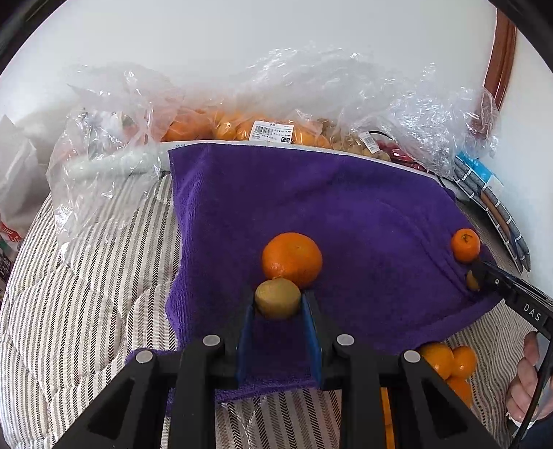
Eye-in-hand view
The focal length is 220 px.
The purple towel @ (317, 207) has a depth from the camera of 0.219 metres.
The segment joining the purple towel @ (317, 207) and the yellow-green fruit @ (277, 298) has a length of 0.130 metres.
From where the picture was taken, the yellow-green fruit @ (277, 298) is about 0.107 metres away.
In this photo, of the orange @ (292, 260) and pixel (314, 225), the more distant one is pixel (314, 225).
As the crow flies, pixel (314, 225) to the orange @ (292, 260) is 0.072 metres.
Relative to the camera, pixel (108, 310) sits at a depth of 0.116 metres.
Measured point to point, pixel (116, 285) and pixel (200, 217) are 0.086 metres apart.
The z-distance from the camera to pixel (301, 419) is 0.093 metres.
